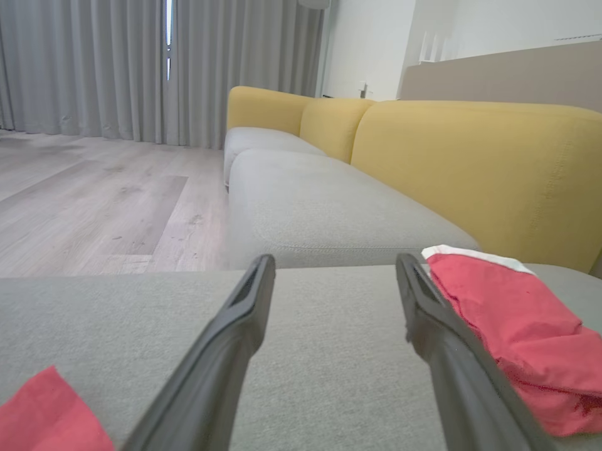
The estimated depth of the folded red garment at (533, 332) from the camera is 0.230 m.
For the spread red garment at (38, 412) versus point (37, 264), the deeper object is point (37, 264).
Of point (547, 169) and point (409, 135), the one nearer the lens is point (547, 169).
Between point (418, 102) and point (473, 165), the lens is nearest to point (473, 165).
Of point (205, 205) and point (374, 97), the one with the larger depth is point (374, 97).
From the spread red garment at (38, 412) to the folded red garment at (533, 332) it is 0.340 m.
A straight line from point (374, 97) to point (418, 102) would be 0.974 m long.
